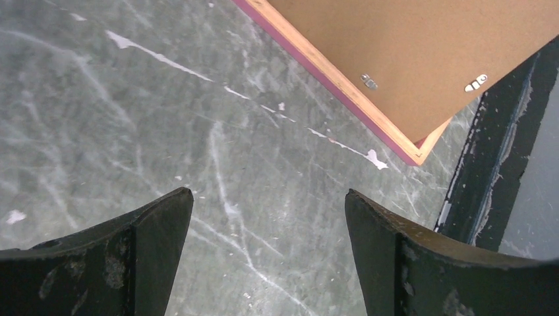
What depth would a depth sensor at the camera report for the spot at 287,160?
12.2 inches
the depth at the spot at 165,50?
10.6 inches
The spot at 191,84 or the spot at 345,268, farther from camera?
the spot at 345,268
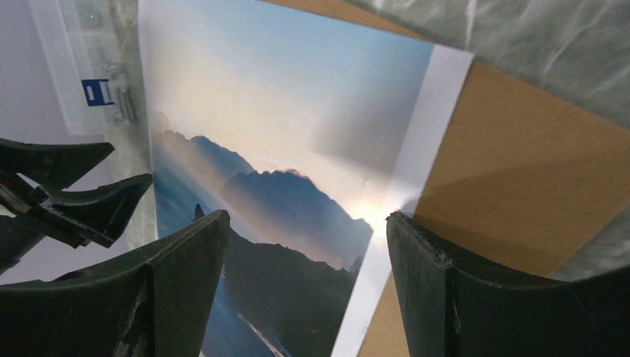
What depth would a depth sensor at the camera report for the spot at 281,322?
10.1 inches
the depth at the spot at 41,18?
14.1 inches
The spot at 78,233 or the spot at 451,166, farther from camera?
the spot at 78,233
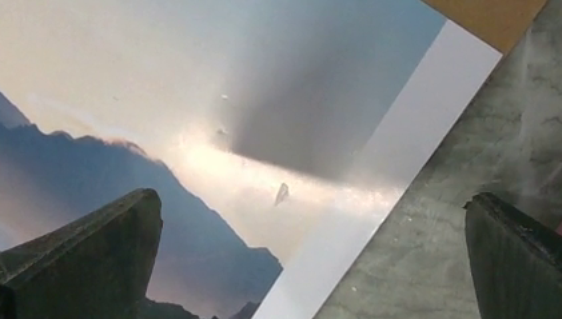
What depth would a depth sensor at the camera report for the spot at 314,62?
6.1 inches
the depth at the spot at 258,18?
6.2 inches
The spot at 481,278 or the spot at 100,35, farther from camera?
the spot at 100,35
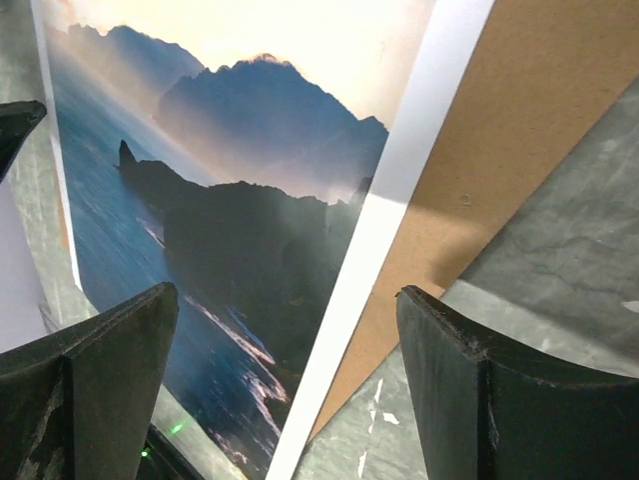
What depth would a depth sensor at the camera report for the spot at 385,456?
8.8 inches
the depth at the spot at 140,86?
9.5 inches
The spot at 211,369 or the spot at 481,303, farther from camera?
the spot at 211,369
